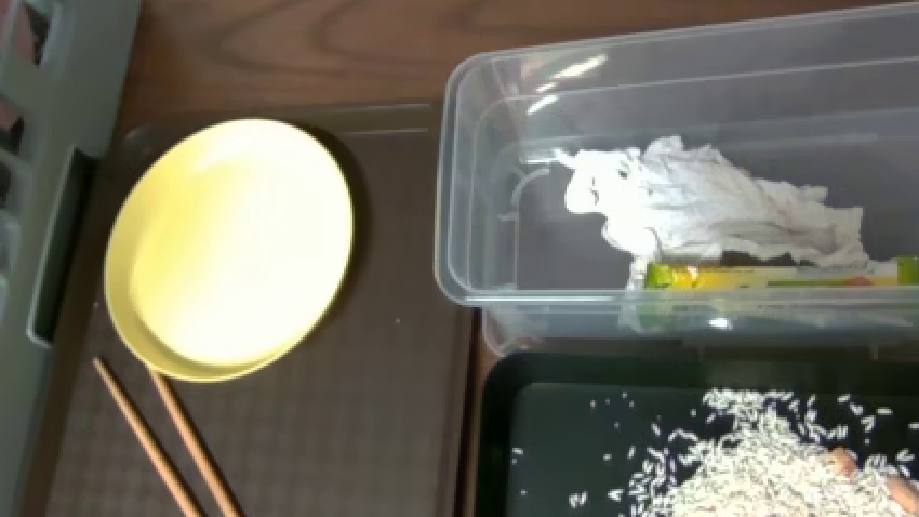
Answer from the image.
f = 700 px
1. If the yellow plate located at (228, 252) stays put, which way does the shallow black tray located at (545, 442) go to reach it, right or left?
Left
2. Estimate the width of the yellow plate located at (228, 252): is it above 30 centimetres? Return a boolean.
False
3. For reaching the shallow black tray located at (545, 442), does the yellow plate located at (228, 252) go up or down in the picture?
Down
